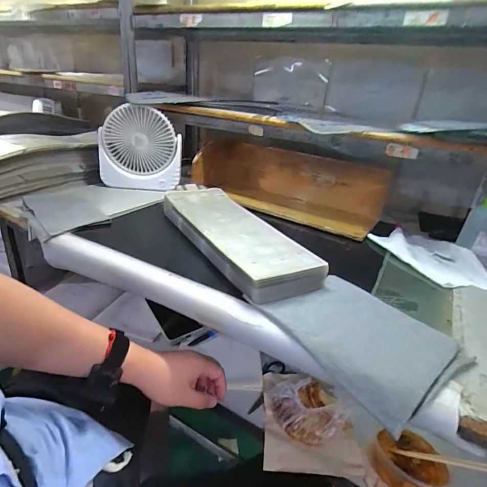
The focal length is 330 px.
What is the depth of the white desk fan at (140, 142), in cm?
84.5
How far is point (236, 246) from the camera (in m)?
0.563
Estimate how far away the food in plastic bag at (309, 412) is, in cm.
49.3
